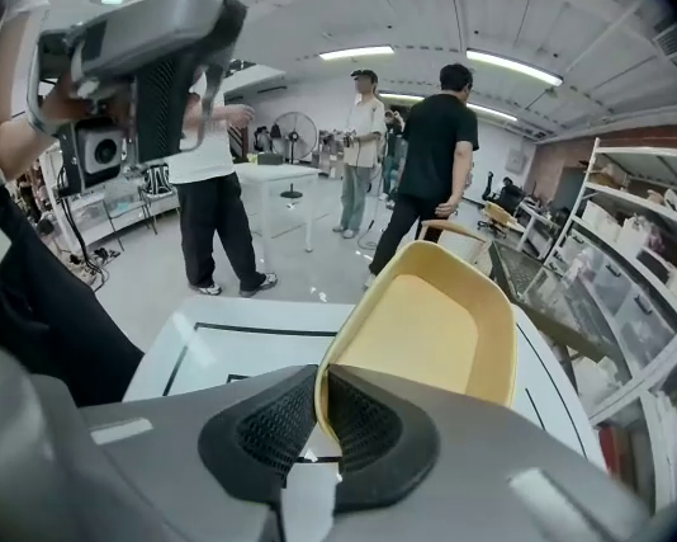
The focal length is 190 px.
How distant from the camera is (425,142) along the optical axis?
1.01 m

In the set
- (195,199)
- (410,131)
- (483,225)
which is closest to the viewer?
(195,199)

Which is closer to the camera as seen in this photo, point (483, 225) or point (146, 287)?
point (146, 287)

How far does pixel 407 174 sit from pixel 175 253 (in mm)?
2228

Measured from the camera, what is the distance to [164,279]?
1.29 metres

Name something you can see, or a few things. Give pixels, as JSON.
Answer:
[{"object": "container", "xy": [426, 333]}, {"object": "table", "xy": [236, 333]}]

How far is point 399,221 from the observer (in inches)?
52.78

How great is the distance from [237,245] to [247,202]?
6.786 ft

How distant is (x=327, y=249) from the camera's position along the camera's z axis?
6.444 feet

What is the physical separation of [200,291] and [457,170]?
188.3 cm

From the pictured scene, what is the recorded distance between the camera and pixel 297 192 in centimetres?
336.7

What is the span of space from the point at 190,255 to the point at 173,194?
1992 mm

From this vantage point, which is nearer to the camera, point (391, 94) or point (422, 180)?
point (422, 180)

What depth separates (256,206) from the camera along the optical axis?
106.58 inches

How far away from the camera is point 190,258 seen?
3.542ft

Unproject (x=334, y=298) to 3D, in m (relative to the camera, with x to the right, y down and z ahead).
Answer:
(-0.033, 0.212, 1.441)

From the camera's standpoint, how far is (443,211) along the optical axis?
3.232ft

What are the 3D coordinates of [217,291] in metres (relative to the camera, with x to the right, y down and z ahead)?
(-0.908, 0.157, 1.280)
